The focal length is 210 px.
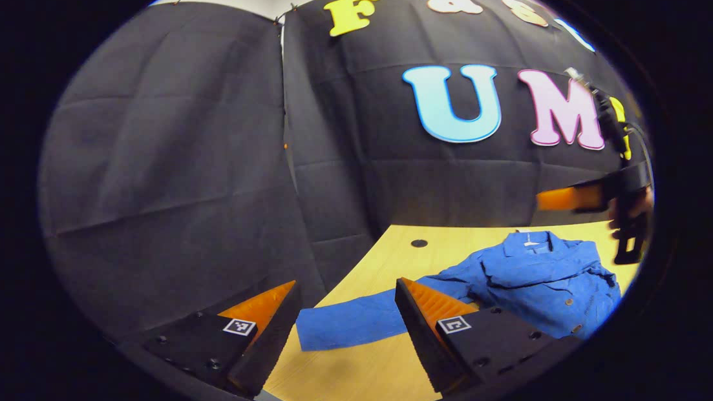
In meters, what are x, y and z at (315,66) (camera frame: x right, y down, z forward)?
(-0.179, -0.700, 0.753)

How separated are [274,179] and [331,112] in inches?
15.57

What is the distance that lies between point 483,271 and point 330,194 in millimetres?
651

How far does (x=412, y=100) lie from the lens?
0.62 metres

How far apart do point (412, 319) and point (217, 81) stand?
2.848ft

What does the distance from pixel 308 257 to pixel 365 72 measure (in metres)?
0.90

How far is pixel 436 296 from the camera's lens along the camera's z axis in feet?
0.36

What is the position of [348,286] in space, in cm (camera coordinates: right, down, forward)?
(-1.8, 22.8, 44.5)

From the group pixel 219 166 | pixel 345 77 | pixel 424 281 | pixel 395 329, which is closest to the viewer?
pixel 395 329

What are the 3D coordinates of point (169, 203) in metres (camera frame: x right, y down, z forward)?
(-0.538, 0.012, 0.413)

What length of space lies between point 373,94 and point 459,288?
2.459 feet

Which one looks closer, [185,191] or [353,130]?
[185,191]

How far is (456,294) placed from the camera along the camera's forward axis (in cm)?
32.9

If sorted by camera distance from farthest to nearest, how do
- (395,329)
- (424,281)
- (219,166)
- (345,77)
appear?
(345,77) > (219,166) > (424,281) > (395,329)

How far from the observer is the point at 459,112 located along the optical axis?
558mm

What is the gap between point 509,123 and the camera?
486 millimetres

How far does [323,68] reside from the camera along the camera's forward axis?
0.74 meters

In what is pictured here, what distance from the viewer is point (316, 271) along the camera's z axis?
2.875ft

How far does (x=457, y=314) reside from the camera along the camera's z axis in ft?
0.28

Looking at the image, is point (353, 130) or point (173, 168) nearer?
point (173, 168)

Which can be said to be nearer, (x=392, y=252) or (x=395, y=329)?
(x=395, y=329)

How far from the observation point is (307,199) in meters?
0.84

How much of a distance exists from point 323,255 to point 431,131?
2.380 ft
